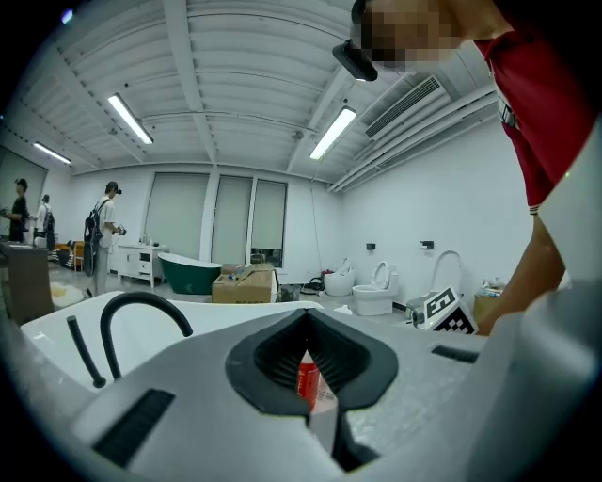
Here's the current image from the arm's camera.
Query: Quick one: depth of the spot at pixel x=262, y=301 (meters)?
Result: Maybe 1.716 m.
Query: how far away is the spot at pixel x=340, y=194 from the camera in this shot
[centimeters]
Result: The depth is 398.0 cm.
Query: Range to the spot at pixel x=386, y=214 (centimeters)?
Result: Estimated at 257.6 cm.
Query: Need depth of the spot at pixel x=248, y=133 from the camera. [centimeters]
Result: The depth is 218.4 cm.
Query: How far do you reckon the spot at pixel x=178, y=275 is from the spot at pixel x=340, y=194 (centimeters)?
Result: ~431.1 cm
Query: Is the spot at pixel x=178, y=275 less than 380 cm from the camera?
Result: Yes
